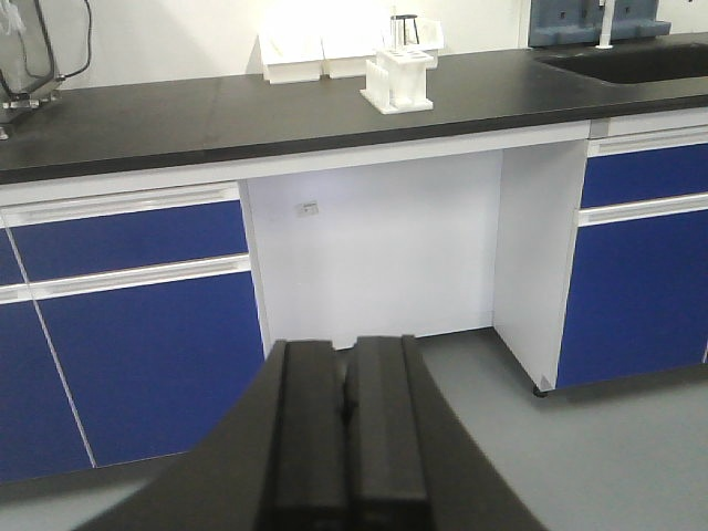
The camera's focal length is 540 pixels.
What distance is the spot at (615,456) from the camera at? Answer in a sentence. -> The spot at (615,456) sits about 1.20 m away.
Looking at this photo, what's the depth of the spot at (514,467)? Answer in a sentence. -> Its depth is about 1.20 m.
Depth of the spot at (506,158) from the viewer? Tell me briefly. -> Close to 1.38 m.
What distance is the spot at (683,206) from the camera at? Tell me briefly. -> Estimated at 1.12 m.
Where along the depth axis is the spot at (597,379), counting from the camera? Tell me briefly. -> Estimated at 1.29 m.
Judging from the image, how far is the spot at (615,456) from the spot at (269,94)? Tell me briefly. -> Around 1.13 m, point to point.
